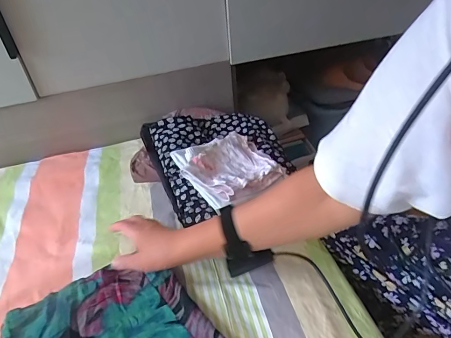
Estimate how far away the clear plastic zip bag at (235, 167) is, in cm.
67.6
